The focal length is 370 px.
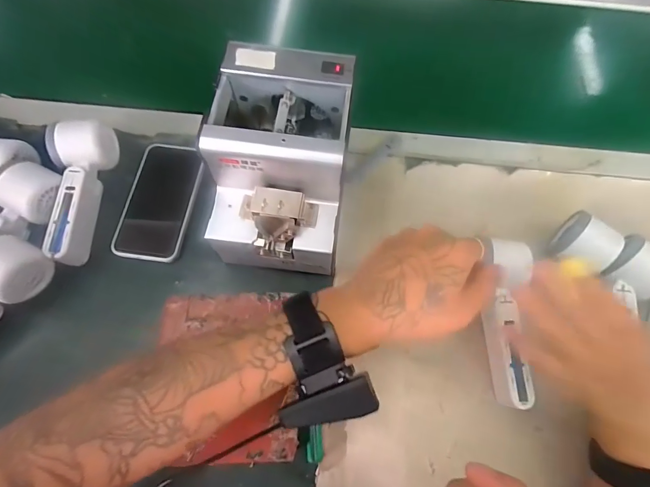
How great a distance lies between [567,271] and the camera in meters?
0.288

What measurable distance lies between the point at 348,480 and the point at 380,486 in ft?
0.100

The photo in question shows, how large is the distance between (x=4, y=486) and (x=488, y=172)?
19.74 inches

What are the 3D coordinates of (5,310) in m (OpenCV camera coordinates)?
(-0.316, 0.067, 0.384)

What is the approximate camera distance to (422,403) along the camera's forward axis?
366mm

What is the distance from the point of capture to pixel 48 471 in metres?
0.215

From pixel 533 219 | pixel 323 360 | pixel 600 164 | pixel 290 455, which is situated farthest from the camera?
pixel 600 164

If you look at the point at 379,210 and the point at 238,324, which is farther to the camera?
the point at 379,210

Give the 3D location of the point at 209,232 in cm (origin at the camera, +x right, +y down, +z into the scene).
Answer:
(-10.8, -1.1, 35.5)

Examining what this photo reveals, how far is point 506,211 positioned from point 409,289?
9.33 inches

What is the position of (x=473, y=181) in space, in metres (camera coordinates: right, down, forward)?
(0.186, -0.077, 0.450)

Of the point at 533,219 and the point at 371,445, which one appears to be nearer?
the point at 371,445

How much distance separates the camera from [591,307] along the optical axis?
0.897ft

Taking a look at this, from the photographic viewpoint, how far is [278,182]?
1.178 feet

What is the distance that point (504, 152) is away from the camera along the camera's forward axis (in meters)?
0.478

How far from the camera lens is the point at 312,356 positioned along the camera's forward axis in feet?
0.824

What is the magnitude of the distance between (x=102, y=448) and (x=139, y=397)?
31mm

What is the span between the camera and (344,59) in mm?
339

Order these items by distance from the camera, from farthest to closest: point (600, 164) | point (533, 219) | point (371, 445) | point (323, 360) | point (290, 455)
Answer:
1. point (600, 164)
2. point (533, 219)
3. point (371, 445)
4. point (290, 455)
5. point (323, 360)

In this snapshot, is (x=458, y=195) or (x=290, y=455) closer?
(x=290, y=455)

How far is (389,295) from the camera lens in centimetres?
26.7

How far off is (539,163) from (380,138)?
0.212 m

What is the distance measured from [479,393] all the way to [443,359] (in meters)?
0.046
